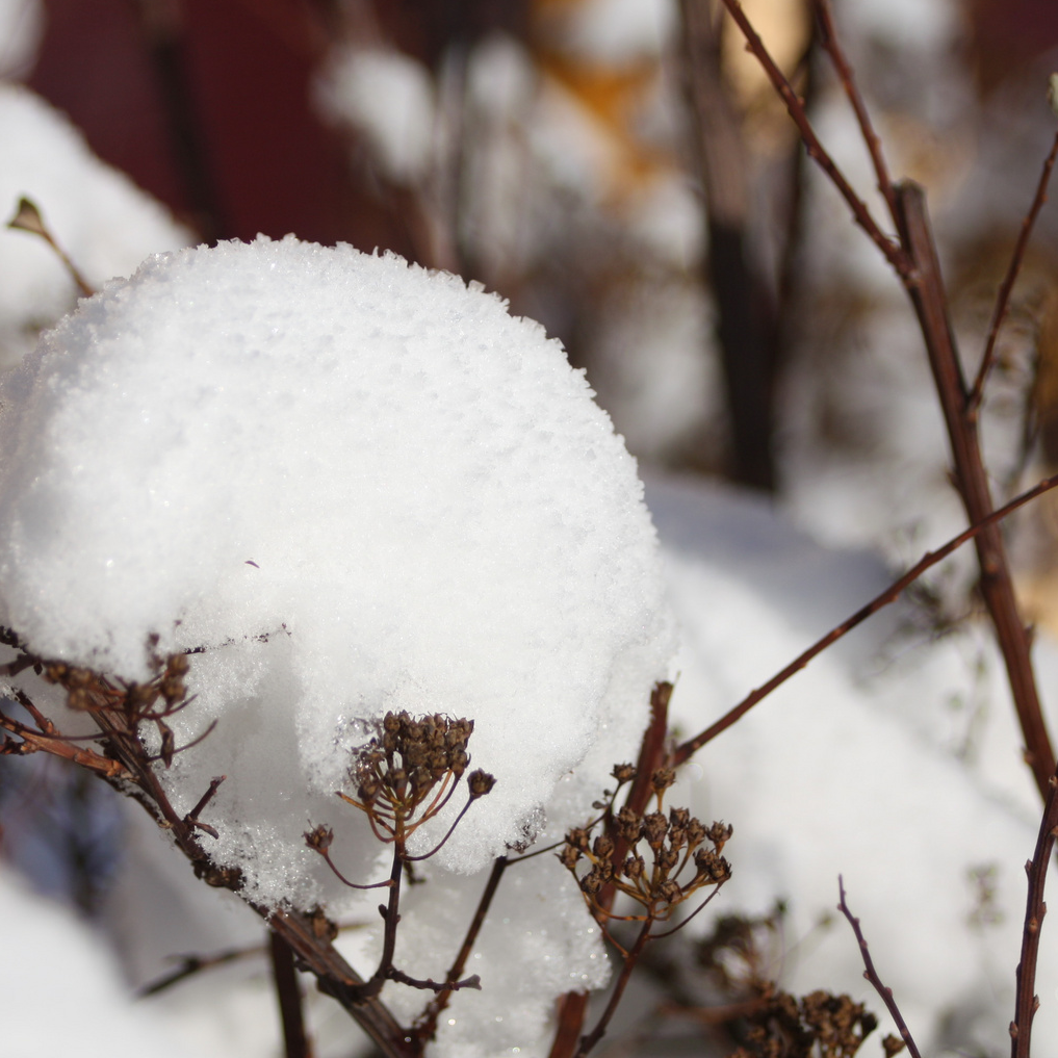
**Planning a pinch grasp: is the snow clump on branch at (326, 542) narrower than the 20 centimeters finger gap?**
Yes.

